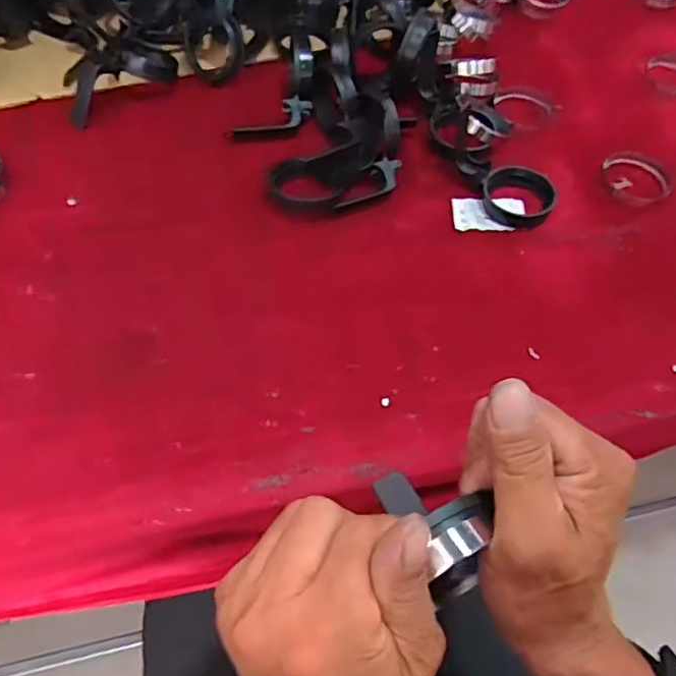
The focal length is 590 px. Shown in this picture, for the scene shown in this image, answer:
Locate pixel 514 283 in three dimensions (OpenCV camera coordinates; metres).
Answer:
(0.157, -0.048, 0.525)

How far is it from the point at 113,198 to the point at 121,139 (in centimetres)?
7.7

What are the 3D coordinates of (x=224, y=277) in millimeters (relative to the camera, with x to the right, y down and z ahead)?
(-96, -51, 508)

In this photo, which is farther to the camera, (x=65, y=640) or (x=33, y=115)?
(x=65, y=640)

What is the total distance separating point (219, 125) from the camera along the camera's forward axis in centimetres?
61.1

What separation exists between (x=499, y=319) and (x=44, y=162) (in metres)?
0.45

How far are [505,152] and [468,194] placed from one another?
64mm

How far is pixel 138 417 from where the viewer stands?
449 millimetres

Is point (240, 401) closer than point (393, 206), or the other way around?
point (240, 401)

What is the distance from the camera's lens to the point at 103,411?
0.45 m

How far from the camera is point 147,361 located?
46.8cm

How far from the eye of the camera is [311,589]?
21.6 centimetres

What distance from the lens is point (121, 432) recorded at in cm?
44.2

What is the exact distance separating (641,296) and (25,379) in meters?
0.52

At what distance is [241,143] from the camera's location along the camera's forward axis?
0.60 m

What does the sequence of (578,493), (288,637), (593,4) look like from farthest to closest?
1. (593,4)
2. (578,493)
3. (288,637)

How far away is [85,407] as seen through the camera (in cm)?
44.5

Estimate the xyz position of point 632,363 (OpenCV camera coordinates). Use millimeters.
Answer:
(250, 22, 498)

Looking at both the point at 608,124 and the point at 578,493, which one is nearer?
the point at 578,493

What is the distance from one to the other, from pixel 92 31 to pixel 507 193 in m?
0.47

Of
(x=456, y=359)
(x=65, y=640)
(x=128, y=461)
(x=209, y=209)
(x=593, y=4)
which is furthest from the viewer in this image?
(x=65, y=640)

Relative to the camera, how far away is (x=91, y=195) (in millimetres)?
561

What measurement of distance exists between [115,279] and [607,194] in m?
0.48
